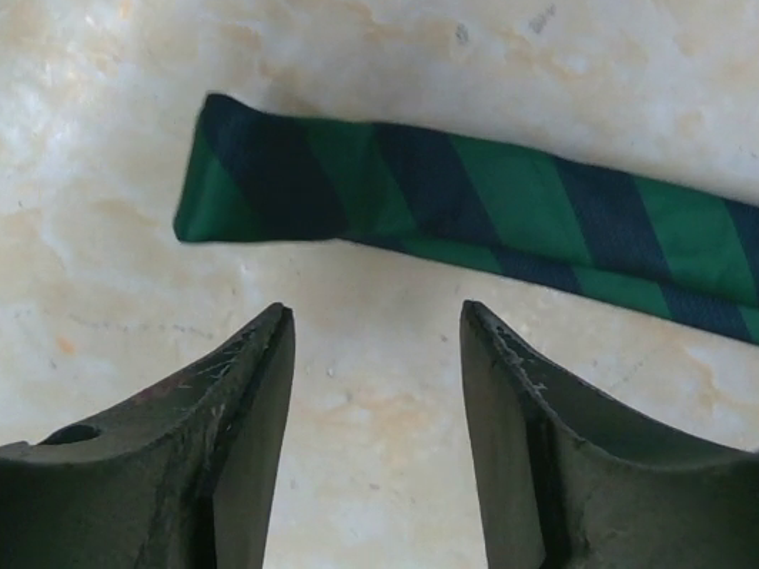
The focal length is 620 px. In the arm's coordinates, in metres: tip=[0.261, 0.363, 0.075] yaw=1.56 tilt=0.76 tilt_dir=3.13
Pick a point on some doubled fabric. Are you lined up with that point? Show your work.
Doubled fabric: pixel (755, 275)
Going straight down, the gripper lands at: (380, 272)
Error right in the image: about 0.117 m
Error up in the image: about 0.001 m
Image right, in the arm's axes = (cos(yaw), sin(yaw)) = (cos(1.56), sin(1.56)) = (0.011, 1.000)
Image up, in the arm's axes = (-sin(yaw), cos(yaw)) = (-1.000, 0.011)
Move = error right * image right + error up * image up = 0.117 * (0.011, 1.000) + 0.001 * (-1.000, 0.011) = (0.000, 0.117) m
Goal = tip + move = (0.261, 0.363) + (0.000, 0.117) = (0.261, 0.480) m
Distance to move = sqrt(0.000^2 + 0.117^2) = 0.117 m
Lined up (within 0.02 m)? 0.117 >= 0.02, so no
